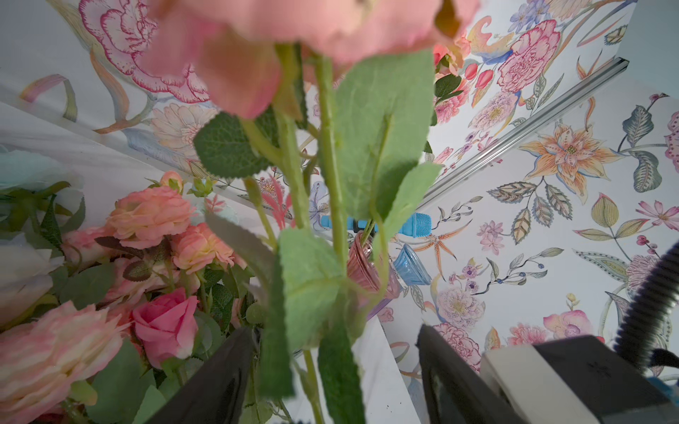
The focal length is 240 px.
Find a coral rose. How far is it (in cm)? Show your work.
Location: (152, 214)
Opposite edges: (138, 191), (162, 239)
Size in pixels = √((162 - 138)² + (239 - 191)²) = 54 px
True size ≈ 4.6 cm
Depth = focal length × true size / size in pixels = 240 × 4.6 / 54 = 20.4 cm
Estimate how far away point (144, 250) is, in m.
0.221
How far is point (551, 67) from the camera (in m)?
0.610
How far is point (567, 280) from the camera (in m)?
0.602
